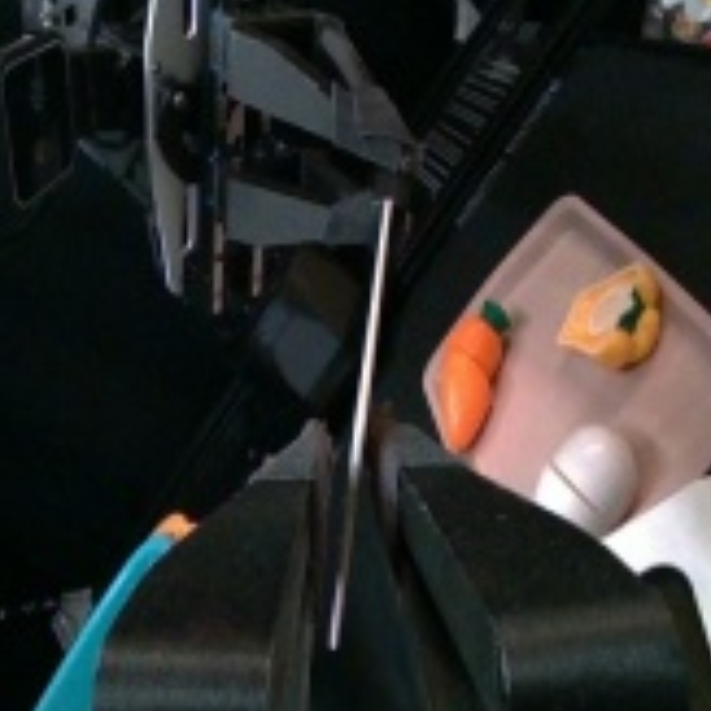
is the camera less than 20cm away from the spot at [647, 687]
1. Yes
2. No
1
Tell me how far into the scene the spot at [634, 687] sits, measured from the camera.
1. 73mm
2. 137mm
1
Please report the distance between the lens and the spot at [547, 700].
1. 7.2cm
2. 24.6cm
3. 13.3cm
1
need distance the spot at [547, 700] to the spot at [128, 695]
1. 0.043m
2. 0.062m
1
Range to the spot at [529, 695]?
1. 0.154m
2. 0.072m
2
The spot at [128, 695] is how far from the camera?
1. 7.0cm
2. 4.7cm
1
